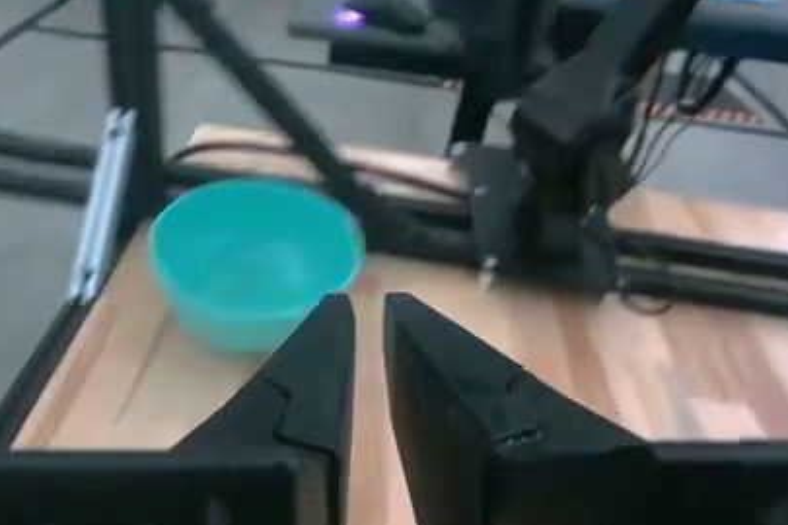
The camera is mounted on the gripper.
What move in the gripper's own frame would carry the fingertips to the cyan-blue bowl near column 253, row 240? 53mm to the left, then 147mm down, then 369mm forward
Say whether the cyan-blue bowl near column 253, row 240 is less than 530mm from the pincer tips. yes
